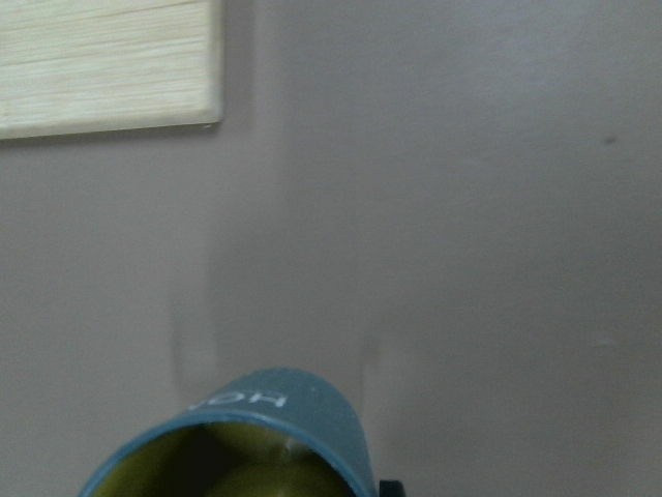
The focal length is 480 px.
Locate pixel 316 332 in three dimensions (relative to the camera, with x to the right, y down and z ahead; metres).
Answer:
(-0.009, 0.046, 0.256)

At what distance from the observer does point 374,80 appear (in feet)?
0.844

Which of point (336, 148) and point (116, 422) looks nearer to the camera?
point (336, 148)

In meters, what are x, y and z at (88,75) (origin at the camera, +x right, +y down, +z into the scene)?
(-0.146, -0.103, 0.285)

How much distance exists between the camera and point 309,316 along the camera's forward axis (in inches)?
10.15

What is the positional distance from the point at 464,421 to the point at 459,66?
0.586 ft

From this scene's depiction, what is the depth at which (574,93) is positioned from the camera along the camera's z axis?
0.231 metres

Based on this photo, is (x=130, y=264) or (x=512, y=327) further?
(x=130, y=264)

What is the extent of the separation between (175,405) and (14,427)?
0.117 meters

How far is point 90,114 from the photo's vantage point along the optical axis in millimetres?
283

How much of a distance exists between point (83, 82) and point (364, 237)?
0.634 feet

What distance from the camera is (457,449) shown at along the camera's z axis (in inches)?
9.22

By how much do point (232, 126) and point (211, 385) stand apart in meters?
0.148

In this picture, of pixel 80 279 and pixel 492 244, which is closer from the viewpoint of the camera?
pixel 492 244

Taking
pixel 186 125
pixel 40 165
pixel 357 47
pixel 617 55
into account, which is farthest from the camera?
pixel 40 165

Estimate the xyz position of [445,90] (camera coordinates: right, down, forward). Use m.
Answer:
(0.058, -0.081, 0.247)

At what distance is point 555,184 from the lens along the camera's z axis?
23.1 centimetres

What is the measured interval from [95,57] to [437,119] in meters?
0.204

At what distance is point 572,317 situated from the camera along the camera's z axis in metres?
0.225

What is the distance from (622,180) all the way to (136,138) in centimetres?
26.7

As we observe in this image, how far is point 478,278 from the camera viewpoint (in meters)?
0.237

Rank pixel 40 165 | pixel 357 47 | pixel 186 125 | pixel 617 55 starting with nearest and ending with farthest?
pixel 617 55, pixel 357 47, pixel 186 125, pixel 40 165

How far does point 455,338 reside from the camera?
238 mm
